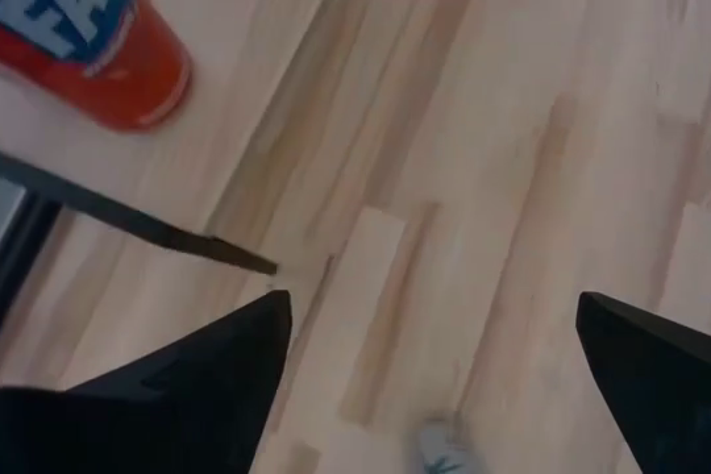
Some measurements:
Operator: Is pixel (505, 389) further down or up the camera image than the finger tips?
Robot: Down.
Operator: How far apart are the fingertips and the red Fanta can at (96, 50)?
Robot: 17.3 cm.
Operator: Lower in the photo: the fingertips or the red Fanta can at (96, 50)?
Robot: The fingertips.
